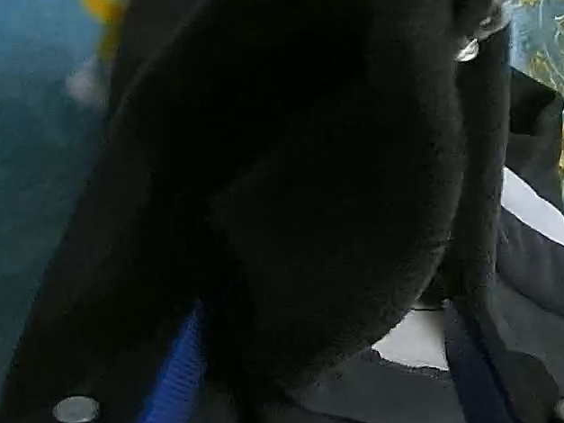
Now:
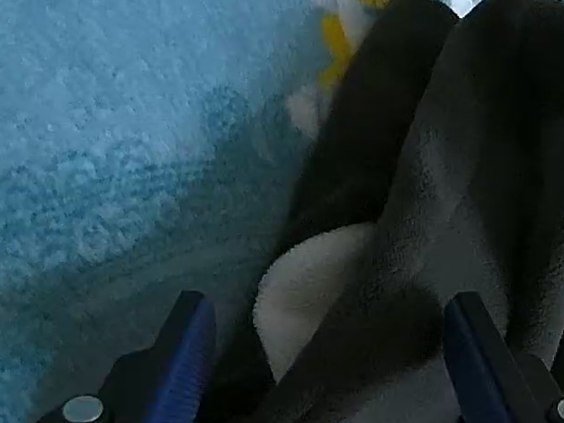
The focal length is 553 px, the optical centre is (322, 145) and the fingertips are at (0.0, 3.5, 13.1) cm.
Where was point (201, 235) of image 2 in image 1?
[21, 236]
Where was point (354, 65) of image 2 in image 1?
[126, 25]
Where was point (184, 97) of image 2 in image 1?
out of view
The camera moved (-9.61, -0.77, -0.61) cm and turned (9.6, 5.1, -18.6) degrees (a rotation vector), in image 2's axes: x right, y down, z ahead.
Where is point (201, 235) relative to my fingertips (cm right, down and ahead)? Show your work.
Same point in image 1: (21, 236)
Lens distortion: too large to triangulate
Depth by eye ≈ 17.1 cm
Right of the camera ≈ -3.9 cm
Down from the camera ≈ 2.8 cm
From the fingertips = (right, down, depth) - fingertips = (-3.9, 2.8, 17.1) - (0.0, 3.5, 13.1) = (-3.9, -0.7, 4.0) cm
Between the fingers? no
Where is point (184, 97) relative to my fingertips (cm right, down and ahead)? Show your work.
Same point in image 1: out of view, so can't triangulate
Depth by eye ≈ 16.5 cm
Right of the camera = (x - centre x) × depth / focal length = (184 - 322) × 16.5 / 553 = -4.1 cm
Down from the camera = (y - centre y) × depth / focal length = (97 - 145) × 16.5 / 553 = -1.4 cm
From the fingertips = (right, down, depth) - fingertips = (-4.1, -1.4, 16.5) - (0.0, 3.5, 13.1) = (-4.1, -4.9, 3.4) cm
Between the fingers? no
